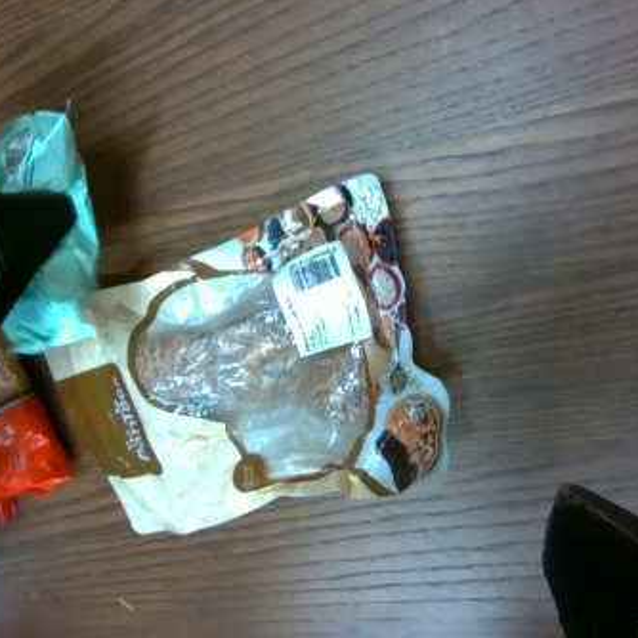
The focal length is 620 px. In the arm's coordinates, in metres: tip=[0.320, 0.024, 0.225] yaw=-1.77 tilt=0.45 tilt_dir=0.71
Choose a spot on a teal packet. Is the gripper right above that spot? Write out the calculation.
Teal packet: at (33, 163)
Spot straight below the gripper: (403, 300)
Error right in the picture ≈ -0.189 m
Error up in the picture ≈ 0.064 m
Picture right, in the arm's axes = (cos(yaw), sin(yaw)) = (cos(-1.77), sin(-1.77)) = (-0.198, -0.980)
Picture up, in the arm's axes = (-sin(yaw), cos(yaw)) = (0.980, -0.198)
Move = error right × picture right + error up × picture up = -0.189 × (-0.198, -0.980) + 0.064 × (0.980, -0.198) = (0.100, 0.173) m
New position = tip + move = (0.320, 0.024) + (0.100, 0.173) = (0.420, 0.197) m
Distance to move = √(0.100² + 0.173²) = 0.200 m
Lined up (within 0.02 m)? 0.200 ≥ 0.02, so no
